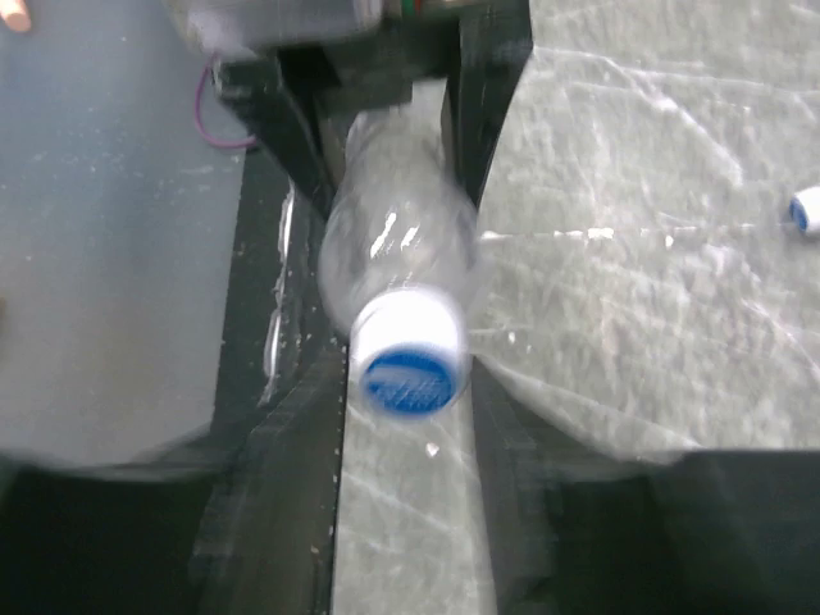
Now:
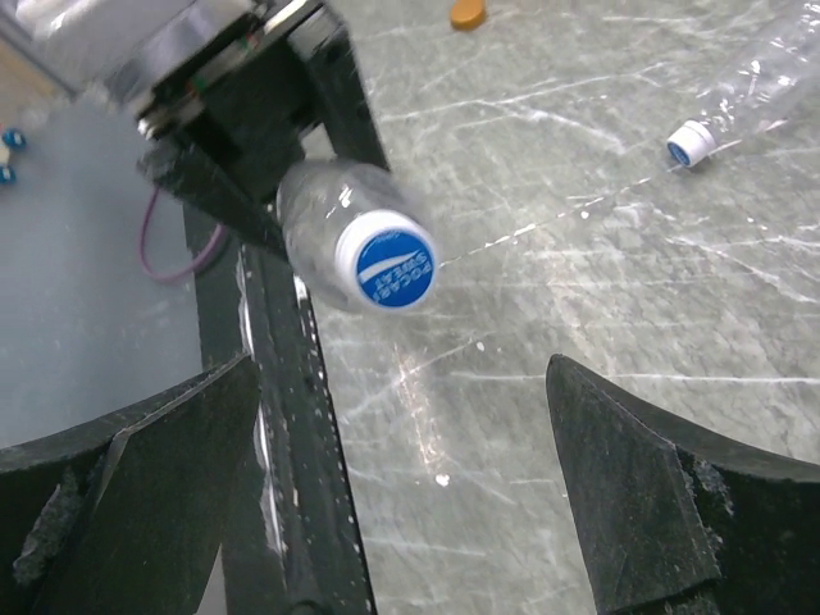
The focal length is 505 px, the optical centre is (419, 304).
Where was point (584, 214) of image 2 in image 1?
[669, 239]
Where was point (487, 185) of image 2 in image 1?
[580, 165]
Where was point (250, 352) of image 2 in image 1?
[283, 256]
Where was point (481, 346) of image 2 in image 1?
[512, 337]
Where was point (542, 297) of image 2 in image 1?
[591, 311]
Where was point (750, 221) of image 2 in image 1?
out of view
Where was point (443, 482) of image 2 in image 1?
[432, 452]
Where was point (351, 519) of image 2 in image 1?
[337, 451]
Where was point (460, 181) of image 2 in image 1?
[554, 150]
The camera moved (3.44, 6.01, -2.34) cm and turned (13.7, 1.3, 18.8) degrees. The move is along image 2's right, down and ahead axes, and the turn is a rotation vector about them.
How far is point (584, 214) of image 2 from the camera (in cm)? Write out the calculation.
In image 1: (669, 239)
Lens distortion: small
With the camera's turn undone = (669, 239) rotated by (-13.7, -1.3, -18.8) degrees = (636, 285)
Shift in y = 285 - 214 = 71 px
Pixels from centre = 285 - 304 = -19 px
Depth = (focal length * move down - pixels from centre * move ahead) / shift = (505 * 6.01 - (-19) * (-2.34)) / 71 = (3035.05 - 44.46) / 71 = 2990.59 / 71 = 42.1 cm
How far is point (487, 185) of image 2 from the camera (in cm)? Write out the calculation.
In image 1: (580, 165)
Lens distortion: small
With the camera's turn undone = (580, 165) rotated by (-13.7, -1.3, -18.8) degrees = (529, 248)
Shift in y = 248 - 185 = 63 px
Pixels from centre = 248 - 304 = -56 px
Depth = (focal length * move down - pixels from centre * move ahead) / shift = (505 * 6.01 - (-56) * (-2.34)) / 63 = (3035.05 - 131.04) / 63 = 2904.01 / 63 = 46.1 cm
